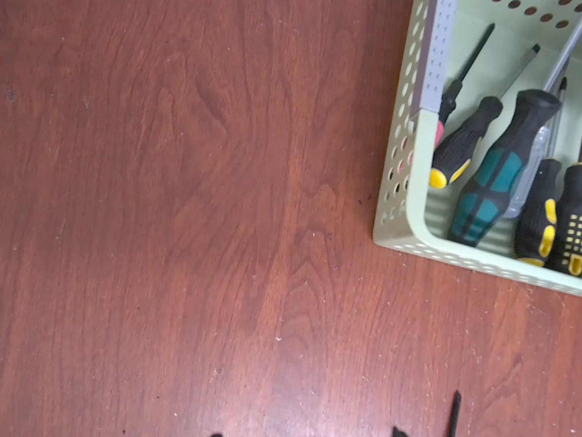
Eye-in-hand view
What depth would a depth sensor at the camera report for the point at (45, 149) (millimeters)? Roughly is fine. 227 millimeters
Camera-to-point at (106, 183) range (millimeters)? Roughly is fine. 228 millimeters
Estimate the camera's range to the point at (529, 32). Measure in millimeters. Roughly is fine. 278 millimeters
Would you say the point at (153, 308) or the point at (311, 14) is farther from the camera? the point at (311, 14)
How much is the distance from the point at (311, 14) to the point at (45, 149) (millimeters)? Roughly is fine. 204 millimeters
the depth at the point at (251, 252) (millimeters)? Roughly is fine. 234 millimeters
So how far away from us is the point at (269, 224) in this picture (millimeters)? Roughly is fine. 238 millimeters
